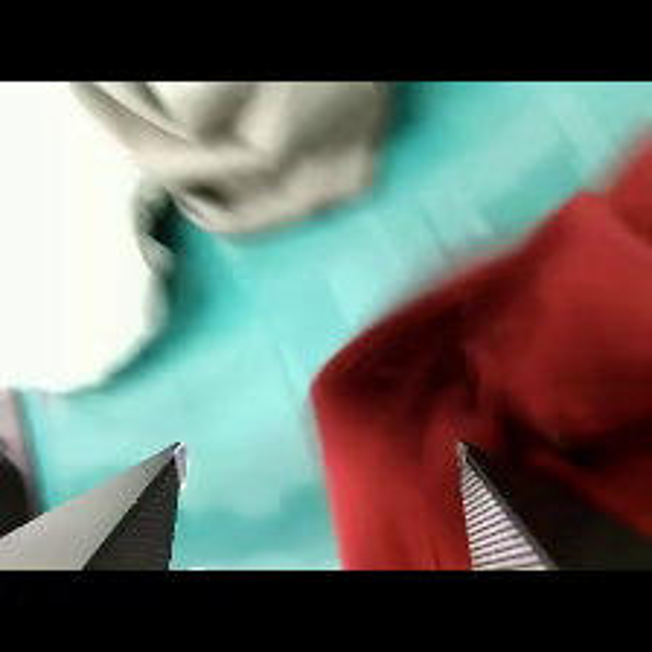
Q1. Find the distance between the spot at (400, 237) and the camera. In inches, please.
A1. 12.9 inches.

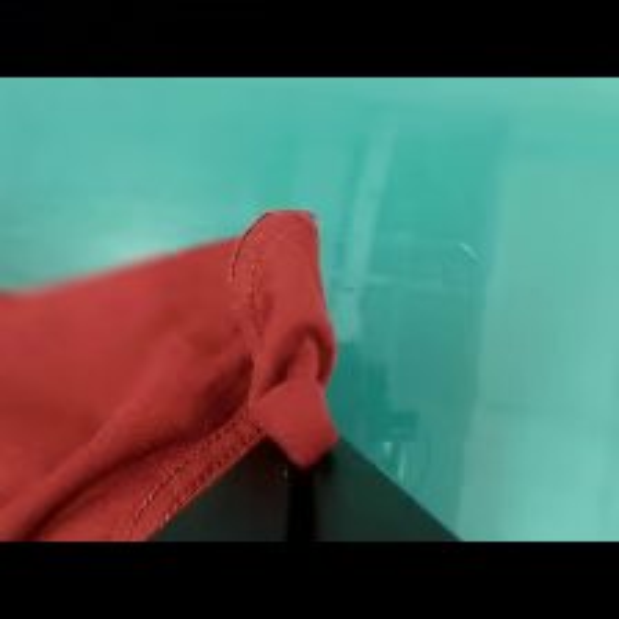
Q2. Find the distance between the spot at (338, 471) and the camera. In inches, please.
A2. 5.3 inches.

